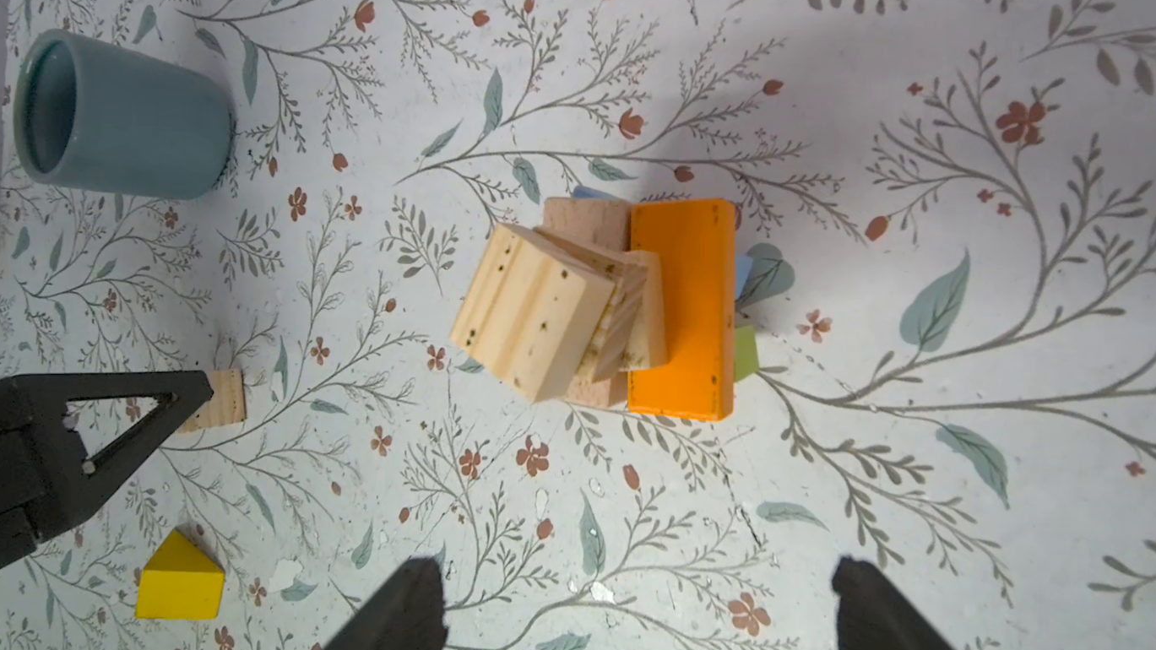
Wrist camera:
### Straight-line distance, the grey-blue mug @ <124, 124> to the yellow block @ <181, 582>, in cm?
About 24.5 cm apart.

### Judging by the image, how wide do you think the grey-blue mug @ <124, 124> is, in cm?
Approximately 7.2 cm.

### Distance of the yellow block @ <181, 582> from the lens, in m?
Maybe 0.330 m.

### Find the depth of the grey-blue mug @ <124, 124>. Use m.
It's about 0.294 m away.

